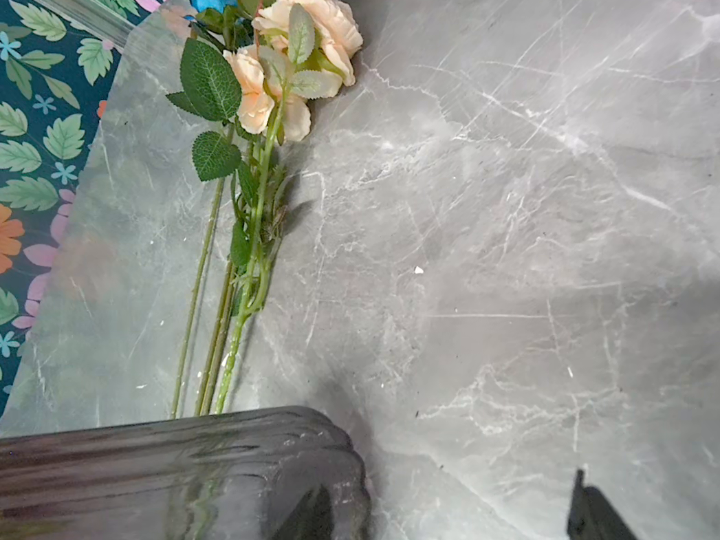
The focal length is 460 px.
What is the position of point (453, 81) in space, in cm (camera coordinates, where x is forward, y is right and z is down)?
(27.5, 6.0, -10.9)

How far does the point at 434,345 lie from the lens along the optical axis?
235 mm

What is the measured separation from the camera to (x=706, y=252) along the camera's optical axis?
0.155m

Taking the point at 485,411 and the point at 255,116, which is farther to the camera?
the point at 255,116

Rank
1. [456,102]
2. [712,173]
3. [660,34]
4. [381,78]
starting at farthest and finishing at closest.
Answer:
1. [381,78]
2. [456,102]
3. [660,34]
4. [712,173]

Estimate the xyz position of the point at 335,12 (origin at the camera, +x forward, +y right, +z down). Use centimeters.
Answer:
(32.1, -1.4, -16.8)

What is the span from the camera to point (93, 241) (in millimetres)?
658

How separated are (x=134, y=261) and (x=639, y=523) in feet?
1.704

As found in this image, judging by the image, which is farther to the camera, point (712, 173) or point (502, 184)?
point (502, 184)

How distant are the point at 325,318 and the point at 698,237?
0.209m

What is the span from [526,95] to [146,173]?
49.5cm

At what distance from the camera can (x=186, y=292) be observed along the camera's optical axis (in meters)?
0.442

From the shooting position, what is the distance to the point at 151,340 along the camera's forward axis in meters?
0.462

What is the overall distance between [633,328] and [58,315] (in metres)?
0.684

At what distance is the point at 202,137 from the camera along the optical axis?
32.9 cm

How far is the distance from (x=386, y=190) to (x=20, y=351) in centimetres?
70.9

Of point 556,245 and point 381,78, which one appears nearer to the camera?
point 556,245

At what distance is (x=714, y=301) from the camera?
150mm

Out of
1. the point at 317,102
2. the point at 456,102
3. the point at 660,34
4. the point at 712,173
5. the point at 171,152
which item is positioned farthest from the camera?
the point at 171,152

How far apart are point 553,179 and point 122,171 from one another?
1.981 feet

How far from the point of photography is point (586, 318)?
18.2 centimetres

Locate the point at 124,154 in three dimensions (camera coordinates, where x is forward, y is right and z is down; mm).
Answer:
(680, -304, -147)

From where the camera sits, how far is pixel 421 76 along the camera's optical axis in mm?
297
